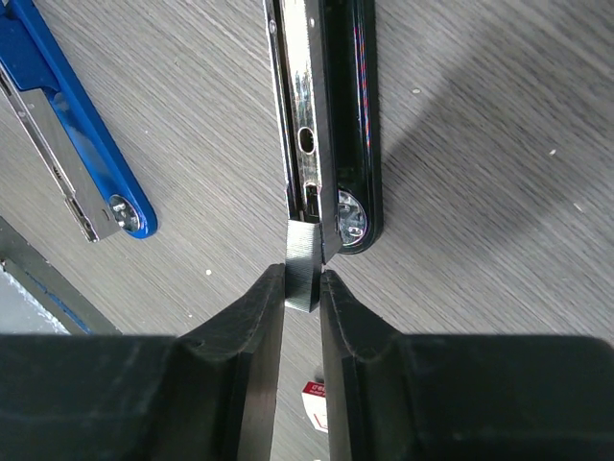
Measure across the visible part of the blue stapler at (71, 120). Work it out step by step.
Physical span ≈ 4.0 cm
Edges: (33, 143), (94, 107)
Span in the image = sqrt((94 - 33)^2 + (143 - 107)^2) = 71 px
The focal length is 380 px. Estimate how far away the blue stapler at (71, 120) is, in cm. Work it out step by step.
Distance from the camera = focal length * physical span / span in the image = 380 * 4.0 / 71 = 21.4 cm
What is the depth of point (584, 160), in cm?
12.0
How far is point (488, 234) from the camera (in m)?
0.147
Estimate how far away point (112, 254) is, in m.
0.310
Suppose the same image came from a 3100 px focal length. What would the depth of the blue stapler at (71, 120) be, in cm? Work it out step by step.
Distance from the camera = focal length * physical span / span in the image = 3100 * 4.0 / 71 = 174.6 cm
